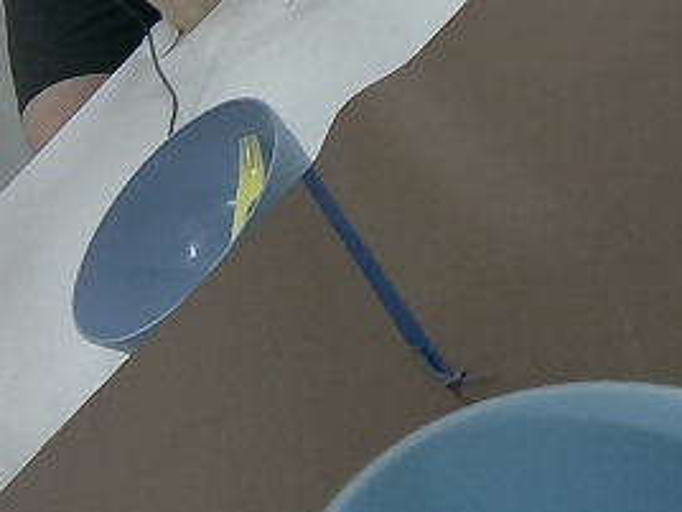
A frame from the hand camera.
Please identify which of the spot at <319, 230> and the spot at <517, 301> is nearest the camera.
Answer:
spot at <517, 301>
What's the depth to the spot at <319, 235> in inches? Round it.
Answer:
26
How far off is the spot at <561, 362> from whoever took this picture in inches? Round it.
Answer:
19
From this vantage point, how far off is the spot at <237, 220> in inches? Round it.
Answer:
34
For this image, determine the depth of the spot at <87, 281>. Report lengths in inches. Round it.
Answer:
34
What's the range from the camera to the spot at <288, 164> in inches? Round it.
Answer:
30
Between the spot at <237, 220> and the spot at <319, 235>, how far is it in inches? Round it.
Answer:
8
